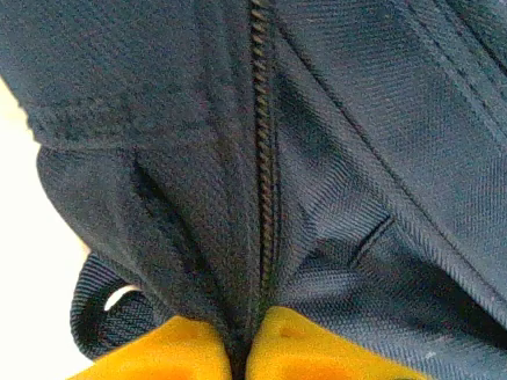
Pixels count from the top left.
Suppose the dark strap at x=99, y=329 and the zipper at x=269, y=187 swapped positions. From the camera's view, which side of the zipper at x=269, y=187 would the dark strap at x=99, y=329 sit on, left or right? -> right
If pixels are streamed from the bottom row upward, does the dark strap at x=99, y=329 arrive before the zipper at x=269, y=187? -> yes
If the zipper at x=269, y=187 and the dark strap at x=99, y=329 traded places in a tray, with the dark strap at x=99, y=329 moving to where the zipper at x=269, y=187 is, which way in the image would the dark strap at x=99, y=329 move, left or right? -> right
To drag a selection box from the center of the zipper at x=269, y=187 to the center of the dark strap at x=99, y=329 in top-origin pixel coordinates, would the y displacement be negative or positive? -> positive
